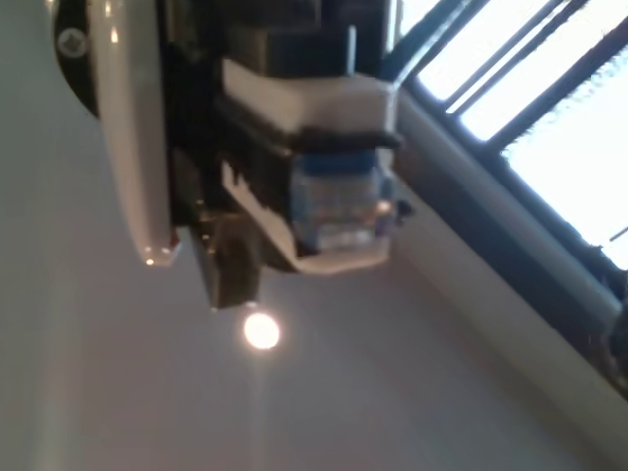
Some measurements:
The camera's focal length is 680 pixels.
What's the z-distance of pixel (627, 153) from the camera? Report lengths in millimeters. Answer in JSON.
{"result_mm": 2464}
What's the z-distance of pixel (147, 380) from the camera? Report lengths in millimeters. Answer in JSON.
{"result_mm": 1354}
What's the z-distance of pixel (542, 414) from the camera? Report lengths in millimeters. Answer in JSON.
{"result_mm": 2276}
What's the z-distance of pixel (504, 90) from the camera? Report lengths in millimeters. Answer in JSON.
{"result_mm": 2631}
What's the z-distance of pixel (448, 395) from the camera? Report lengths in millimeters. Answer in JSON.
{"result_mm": 1997}
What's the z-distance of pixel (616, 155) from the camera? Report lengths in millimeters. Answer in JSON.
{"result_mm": 2487}
